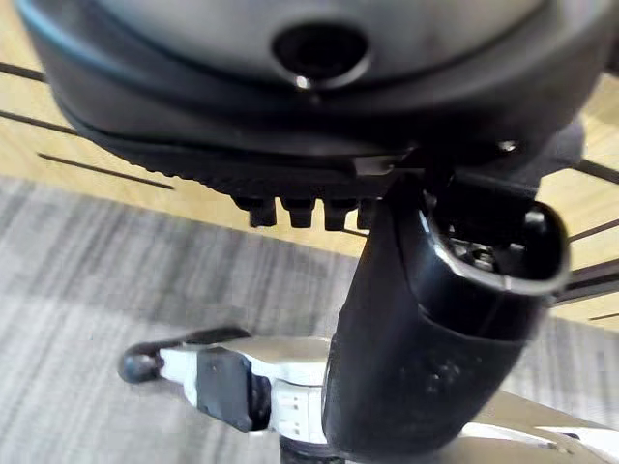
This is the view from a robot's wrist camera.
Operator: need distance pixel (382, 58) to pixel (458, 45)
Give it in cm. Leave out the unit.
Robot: 1.0
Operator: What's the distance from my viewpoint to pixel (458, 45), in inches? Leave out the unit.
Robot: 1.5
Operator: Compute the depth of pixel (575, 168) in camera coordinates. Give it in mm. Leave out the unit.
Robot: 195
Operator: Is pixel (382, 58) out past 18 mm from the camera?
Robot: Yes
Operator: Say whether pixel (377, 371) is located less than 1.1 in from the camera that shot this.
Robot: No
